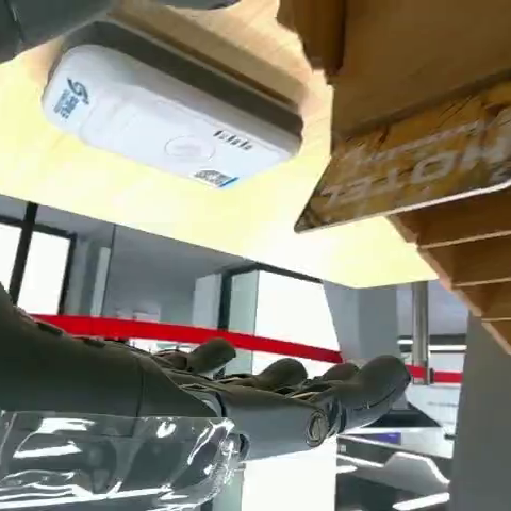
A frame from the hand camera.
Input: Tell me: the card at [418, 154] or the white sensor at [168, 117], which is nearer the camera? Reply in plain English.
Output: Of the card at [418, 154] and the white sensor at [168, 117], nearest the camera position is the card.
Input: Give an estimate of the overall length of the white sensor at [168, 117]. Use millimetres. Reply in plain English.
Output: In the real world, the longest dimension of the white sensor at [168, 117] is about 123 millimetres.
